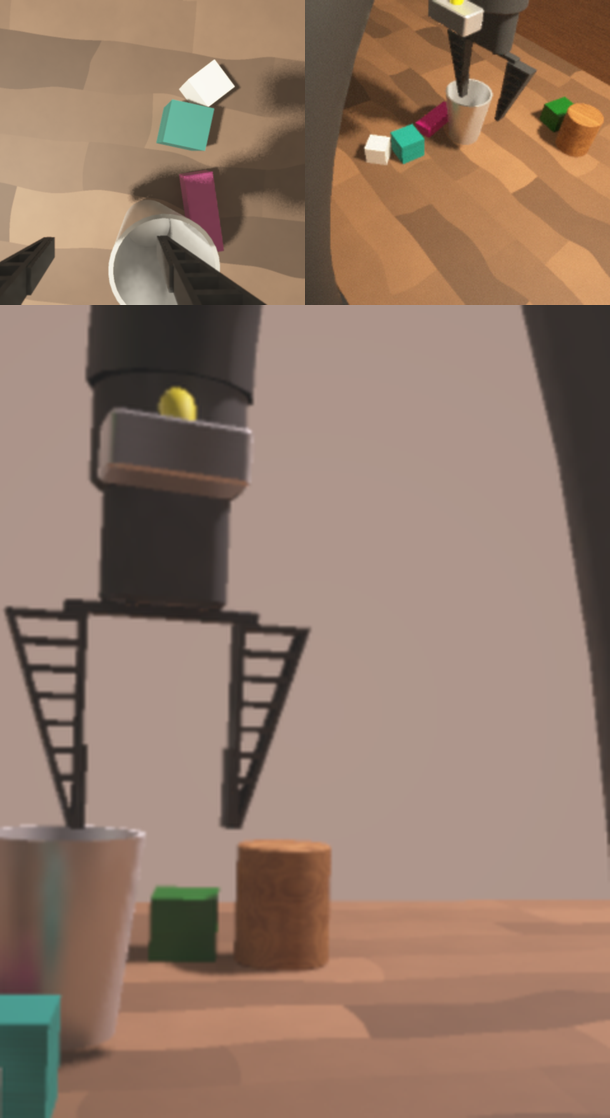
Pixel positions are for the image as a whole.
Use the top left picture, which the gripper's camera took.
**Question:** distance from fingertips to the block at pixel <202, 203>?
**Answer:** 12 centimeters.

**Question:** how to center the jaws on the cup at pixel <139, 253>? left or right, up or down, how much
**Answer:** 3 centimeters right / 4 centimeters down.

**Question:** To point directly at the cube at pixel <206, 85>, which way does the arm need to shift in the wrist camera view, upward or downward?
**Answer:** Up.

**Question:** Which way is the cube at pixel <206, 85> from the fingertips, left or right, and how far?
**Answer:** 9 centimeters right.

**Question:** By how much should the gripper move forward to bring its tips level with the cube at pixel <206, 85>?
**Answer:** 7 centimeters.

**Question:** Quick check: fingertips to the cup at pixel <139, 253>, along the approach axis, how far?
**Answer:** 8 centimeters.

